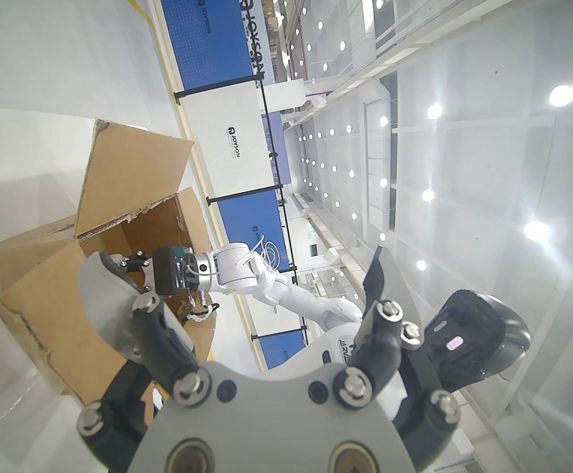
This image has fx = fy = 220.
the spot at (217, 277) or the spot at (475, 87) nearer to camera
=> The spot at (217, 277)
What depth would a depth sensor at the camera report for the spot at (481, 199)? [m]
=> Approx. 4.14 meters
Less than 20 meters from the camera: is that where the spot at (382, 154) is? Reply YES or NO.
=> YES
